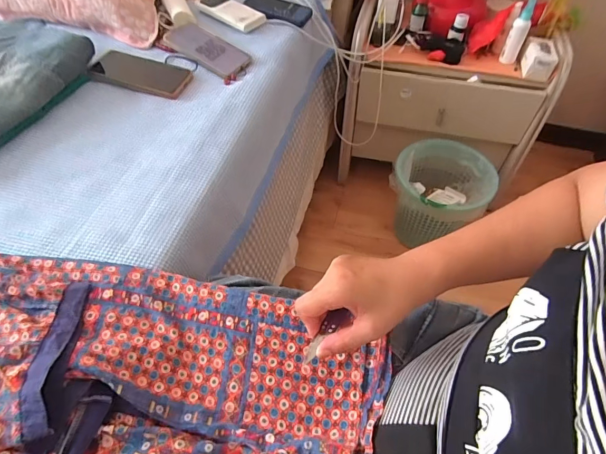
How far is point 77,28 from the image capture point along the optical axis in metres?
0.78

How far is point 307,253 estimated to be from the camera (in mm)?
1053

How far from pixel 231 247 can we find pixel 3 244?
290 mm

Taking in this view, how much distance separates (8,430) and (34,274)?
0.17 m

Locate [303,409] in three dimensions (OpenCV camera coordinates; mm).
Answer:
(1, 184, 354)

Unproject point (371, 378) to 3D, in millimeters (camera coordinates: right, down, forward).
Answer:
(71, 156, 360)

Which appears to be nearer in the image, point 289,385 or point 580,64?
point 289,385

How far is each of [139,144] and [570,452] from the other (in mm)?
607

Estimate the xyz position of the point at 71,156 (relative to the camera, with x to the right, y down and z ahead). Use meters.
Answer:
(-0.338, -0.101, 0.554)

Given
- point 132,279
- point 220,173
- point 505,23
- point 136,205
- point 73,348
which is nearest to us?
point 73,348

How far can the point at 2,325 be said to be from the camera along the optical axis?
0.38 metres

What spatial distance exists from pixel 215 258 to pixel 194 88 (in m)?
0.32

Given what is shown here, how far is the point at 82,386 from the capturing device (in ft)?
1.14

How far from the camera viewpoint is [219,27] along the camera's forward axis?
767 millimetres

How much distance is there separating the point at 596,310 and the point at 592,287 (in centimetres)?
1.8

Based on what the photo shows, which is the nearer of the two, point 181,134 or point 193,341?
point 193,341

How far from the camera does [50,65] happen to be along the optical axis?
23.78 inches

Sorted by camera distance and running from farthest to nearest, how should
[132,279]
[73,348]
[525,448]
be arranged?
[132,279] > [73,348] > [525,448]

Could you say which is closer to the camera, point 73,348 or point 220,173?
point 73,348

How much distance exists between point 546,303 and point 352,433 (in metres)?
0.21

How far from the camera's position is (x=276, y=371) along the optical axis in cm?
37.1

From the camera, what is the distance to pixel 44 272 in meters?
0.42

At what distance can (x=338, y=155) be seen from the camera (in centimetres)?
116.2
